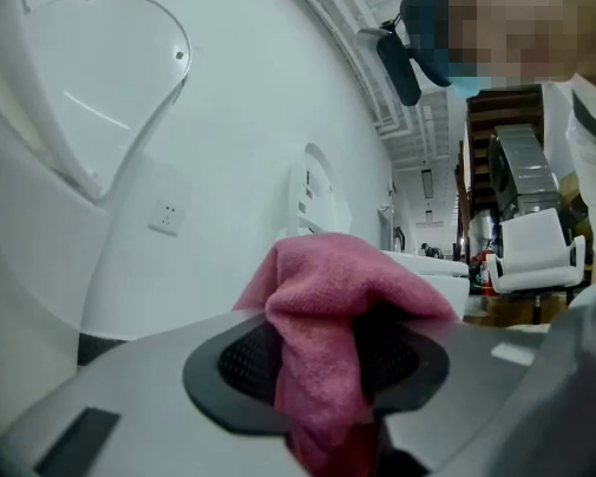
1. quick q: point (372,138) under 15 ft from the cam? (yes/no)
Yes.
2. Please tell me the depth of point (377,241) as seen from the camera. Measure in feet. Digits only.
5.7
3. Would you say point (367,69) is behind point (217,298), depth-wise, from the camera's view? (yes/no)
Yes.
